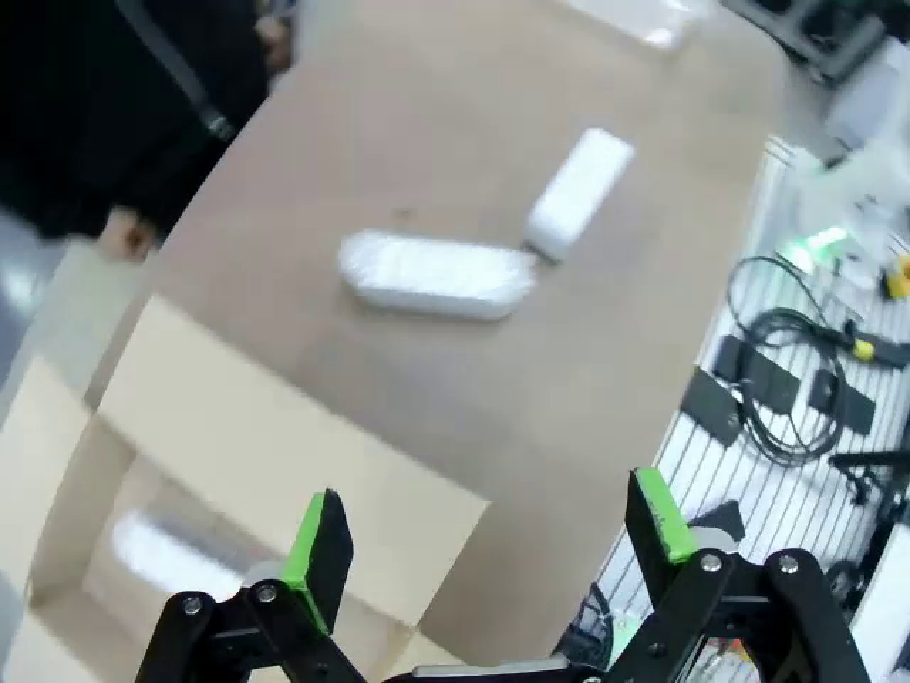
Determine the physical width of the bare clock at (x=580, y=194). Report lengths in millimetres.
51 millimetres
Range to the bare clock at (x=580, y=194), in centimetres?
47.2 centimetres
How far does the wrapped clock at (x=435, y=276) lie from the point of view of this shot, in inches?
17.7 inches
